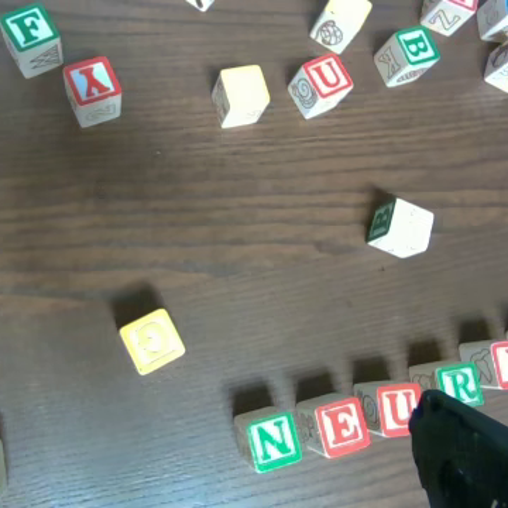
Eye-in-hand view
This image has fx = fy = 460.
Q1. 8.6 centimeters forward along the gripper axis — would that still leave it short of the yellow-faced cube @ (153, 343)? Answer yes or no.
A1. Yes

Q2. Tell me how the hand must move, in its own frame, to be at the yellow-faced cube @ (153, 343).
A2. 1.9 centimeters left, 9.3 centimeters down, 14.8 centimeters forward

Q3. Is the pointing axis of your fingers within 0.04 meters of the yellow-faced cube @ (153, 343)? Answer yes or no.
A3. No

